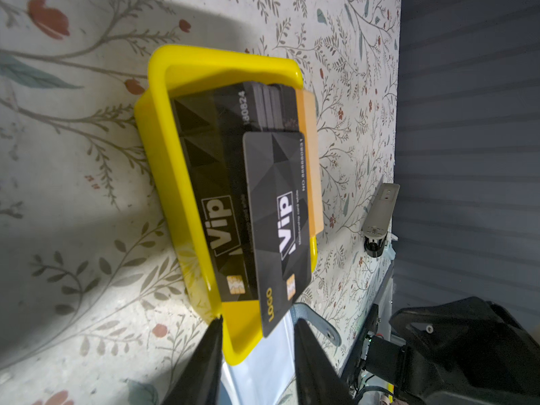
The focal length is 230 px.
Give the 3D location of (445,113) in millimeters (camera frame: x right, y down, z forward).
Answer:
(388, -186, 532)

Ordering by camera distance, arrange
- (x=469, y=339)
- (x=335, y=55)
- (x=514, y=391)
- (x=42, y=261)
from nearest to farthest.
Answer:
(x=42, y=261), (x=514, y=391), (x=469, y=339), (x=335, y=55)

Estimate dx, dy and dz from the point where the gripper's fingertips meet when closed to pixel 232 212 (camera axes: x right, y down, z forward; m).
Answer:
(-0.012, -0.046, 0.013)

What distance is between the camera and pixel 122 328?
0.10 meters

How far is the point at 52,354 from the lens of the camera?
0.273ft

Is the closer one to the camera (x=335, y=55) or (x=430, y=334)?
(x=430, y=334)

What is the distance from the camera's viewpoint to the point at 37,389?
0.08 m

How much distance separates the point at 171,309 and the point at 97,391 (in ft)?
0.14

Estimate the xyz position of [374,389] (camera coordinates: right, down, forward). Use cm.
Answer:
(18.4, 31.1, 41.5)

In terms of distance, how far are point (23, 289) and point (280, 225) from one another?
10.1 cm

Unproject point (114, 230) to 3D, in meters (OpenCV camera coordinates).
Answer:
(-0.069, 0.012, 0.097)

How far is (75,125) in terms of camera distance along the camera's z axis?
8.3cm

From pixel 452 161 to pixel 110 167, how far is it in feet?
2.19

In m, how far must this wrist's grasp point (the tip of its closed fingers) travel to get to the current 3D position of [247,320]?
0.03

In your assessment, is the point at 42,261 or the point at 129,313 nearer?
the point at 42,261

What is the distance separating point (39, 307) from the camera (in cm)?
7.9

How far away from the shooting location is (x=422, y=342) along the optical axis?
19.2 cm

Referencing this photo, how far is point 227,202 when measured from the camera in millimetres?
107

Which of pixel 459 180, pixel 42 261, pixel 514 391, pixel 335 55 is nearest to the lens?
pixel 42 261

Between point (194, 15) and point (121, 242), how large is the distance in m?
0.12

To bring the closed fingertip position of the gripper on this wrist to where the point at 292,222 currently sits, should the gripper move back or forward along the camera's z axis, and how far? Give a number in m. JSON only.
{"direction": "forward", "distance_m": 0.024}

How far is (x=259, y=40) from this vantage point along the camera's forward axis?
160 mm

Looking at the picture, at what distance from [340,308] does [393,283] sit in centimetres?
43.8

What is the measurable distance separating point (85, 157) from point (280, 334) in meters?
0.19

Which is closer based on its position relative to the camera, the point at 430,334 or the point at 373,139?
the point at 430,334

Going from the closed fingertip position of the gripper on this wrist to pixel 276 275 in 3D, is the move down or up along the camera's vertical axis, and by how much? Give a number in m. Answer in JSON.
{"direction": "up", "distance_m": 0.018}

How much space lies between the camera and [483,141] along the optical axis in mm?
509
